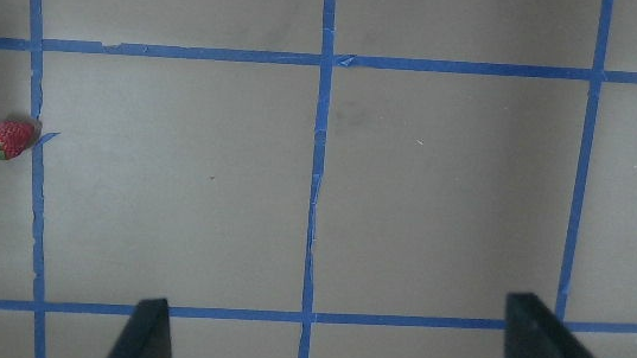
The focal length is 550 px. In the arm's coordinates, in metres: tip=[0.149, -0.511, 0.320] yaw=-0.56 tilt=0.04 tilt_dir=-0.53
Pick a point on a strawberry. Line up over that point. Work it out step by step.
Strawberry: pixel (10, 138)
Where the gripper would land: (297, 139)
Gap right in the image: about -0.235 m
Gap up in the image: about 0.013 m
Image right, in the arm's axes = (cos(yaw), sin(yaw)) = (cos(-0.56), sin(-0.56)) = (0.847, -0.531)
Image up, in the arm's axes = (-sin(yaw), cos(yaw)) = (0.531, 0.847)
Move = gap right * image right + gap up * image up = -0.235 * (0.847, -0.531) + 0.013 * (0.531, 0.847) = (-0.192, 0.136) m
Target = tip + move = (0.149, -0.511) + (-0.192, 0.136) = (-0.043, -0.375) m
Length of the move = sqrt((-0.192)^2 + 0.136^2) = 0.235 m
Lined up to begin with (within 0.02 m)? 0.235 >= 0.02, so no
